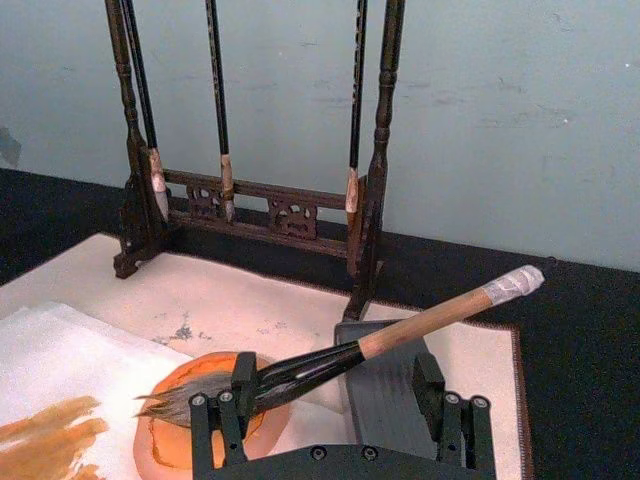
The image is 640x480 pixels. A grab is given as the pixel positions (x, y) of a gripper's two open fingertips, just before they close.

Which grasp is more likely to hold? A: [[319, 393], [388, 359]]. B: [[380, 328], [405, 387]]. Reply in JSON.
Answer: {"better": "B", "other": "too_narrow"}

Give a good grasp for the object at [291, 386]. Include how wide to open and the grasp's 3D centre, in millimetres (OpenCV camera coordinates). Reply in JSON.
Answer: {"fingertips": [[418, 307], [458, 358]], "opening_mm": 49, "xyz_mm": [74, 56, 244]}

